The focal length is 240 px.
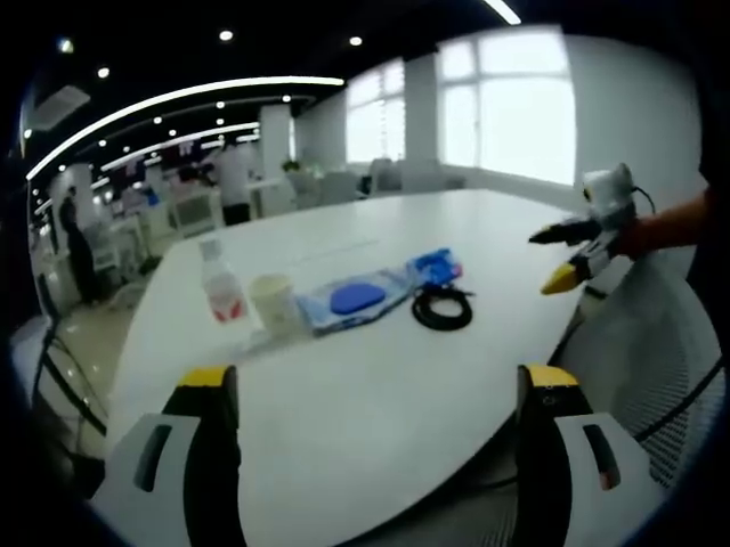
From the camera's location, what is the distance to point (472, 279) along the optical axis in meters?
0.510

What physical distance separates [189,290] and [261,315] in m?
0.330

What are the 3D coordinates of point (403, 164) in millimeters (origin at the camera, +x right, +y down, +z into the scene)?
(199, -731, 1620)

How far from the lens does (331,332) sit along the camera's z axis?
1.209ft

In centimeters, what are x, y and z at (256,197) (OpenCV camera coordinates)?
(-161.9, -93.9, 291.7)

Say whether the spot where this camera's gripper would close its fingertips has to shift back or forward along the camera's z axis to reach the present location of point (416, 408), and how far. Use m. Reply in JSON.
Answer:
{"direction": "forward", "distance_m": 0.117}

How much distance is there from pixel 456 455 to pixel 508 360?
0.165 meters

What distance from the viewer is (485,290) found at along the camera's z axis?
46.8 cm

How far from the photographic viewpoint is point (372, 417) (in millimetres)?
233

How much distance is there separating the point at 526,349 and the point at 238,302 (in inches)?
16.81

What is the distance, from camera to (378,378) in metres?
0.285

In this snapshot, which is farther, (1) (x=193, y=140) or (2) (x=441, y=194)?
(1) (x=193, y=140)

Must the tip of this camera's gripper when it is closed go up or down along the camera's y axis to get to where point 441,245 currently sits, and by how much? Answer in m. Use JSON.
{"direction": "up", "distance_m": 0.114}

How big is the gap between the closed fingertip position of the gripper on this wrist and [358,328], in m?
0.258

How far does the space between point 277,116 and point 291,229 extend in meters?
5.613

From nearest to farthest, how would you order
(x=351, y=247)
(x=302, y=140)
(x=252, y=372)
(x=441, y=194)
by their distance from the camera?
(x=252, y=372), (x=351, y=247), (x=441, y=194), (x=302, y=140)

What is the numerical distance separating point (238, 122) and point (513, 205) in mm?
6762

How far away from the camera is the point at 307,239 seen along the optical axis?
76.8 cm

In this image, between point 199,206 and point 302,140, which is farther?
point 302,140

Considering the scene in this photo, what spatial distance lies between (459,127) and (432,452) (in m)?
3.161

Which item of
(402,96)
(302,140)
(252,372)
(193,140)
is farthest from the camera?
(302,140)

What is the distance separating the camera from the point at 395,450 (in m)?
0.193

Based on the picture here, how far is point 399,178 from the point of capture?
99.69 inches

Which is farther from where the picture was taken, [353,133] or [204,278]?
[353,133]

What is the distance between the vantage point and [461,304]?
421 mm

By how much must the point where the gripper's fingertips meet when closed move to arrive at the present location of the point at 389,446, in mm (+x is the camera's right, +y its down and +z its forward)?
(17, 134, 74)

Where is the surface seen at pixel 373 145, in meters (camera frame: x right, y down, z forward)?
(-0.031, -2.143, 3.900)
